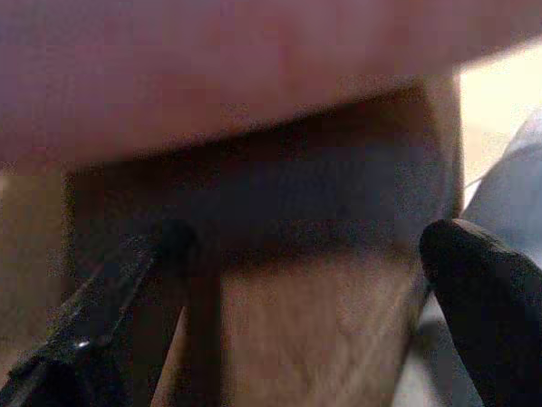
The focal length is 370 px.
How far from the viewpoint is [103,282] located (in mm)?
69

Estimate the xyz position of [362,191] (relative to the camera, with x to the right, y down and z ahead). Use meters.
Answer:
(0.031, -0.004, 0.124)

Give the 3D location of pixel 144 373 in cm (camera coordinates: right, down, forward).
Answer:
(-2.5, 3.3, 7.2)

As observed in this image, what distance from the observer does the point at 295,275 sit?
113 mm

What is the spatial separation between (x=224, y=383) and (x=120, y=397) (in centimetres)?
4.5

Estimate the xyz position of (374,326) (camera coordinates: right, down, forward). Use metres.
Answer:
(0.031, 0.037, 0.110)

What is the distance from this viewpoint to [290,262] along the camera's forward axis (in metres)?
0.12

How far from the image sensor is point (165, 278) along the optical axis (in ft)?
0.27

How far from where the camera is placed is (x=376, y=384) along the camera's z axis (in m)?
0.11

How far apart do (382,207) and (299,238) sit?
1.21 inches

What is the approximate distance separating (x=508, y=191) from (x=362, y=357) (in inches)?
3.58

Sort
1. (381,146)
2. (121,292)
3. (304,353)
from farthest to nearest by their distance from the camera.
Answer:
1. (381,146)
2. (304,353)
3. (121,292)

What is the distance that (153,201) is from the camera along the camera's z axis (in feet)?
0.43

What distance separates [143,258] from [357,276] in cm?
6.7

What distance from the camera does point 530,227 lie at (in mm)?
127

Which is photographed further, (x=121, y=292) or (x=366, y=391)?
(x=366, y=391)

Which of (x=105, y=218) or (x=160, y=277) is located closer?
(x=160, y=277)

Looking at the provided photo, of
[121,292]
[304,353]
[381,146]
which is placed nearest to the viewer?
[121,292]

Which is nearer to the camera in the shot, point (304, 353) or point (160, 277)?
point (160, 277)

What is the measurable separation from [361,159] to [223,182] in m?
0.05

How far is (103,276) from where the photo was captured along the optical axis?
7.1cm

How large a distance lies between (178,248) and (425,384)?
0.09 m

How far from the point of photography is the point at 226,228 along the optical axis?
12.2 cm
